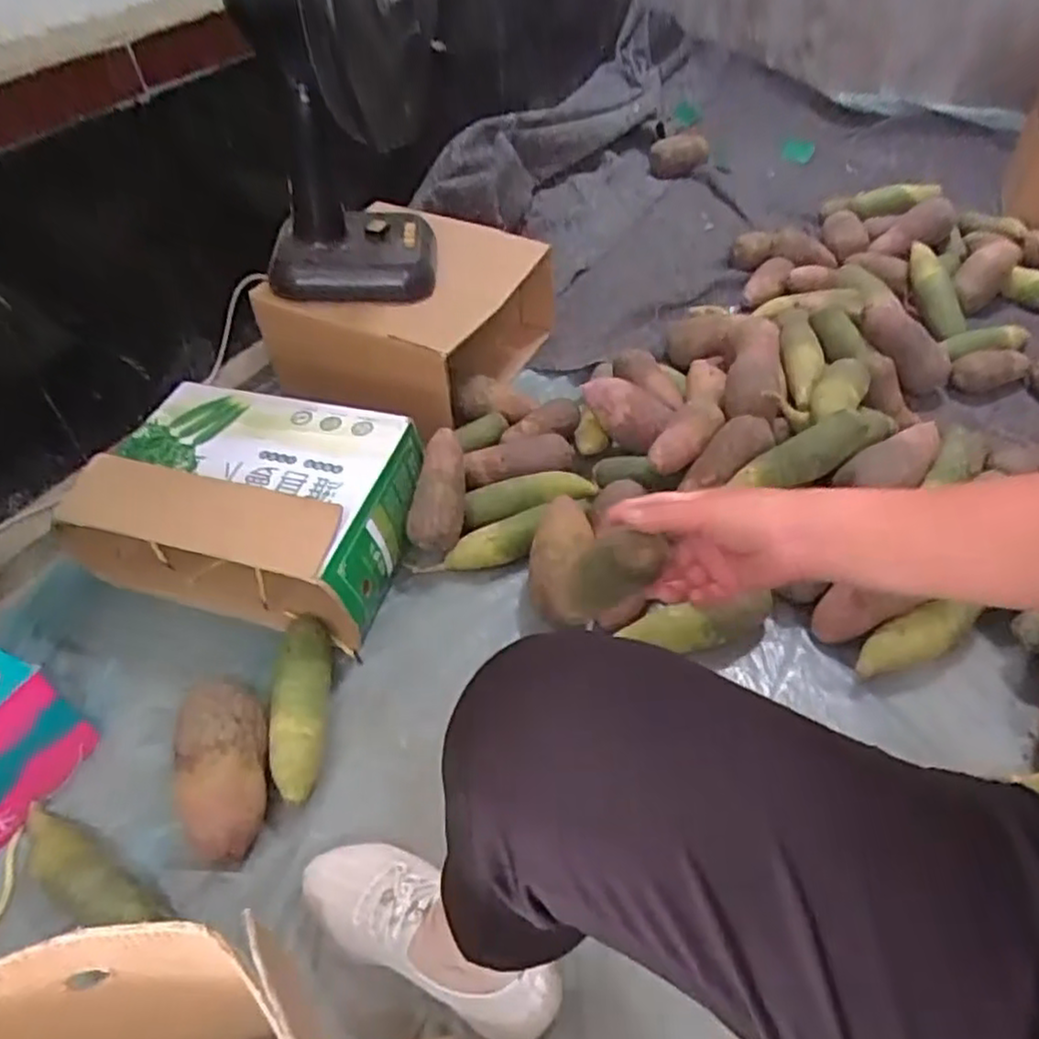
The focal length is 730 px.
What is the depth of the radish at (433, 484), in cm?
92.6
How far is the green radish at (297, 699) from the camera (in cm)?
77.8
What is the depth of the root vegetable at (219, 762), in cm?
70.8
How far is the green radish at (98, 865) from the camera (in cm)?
66.0
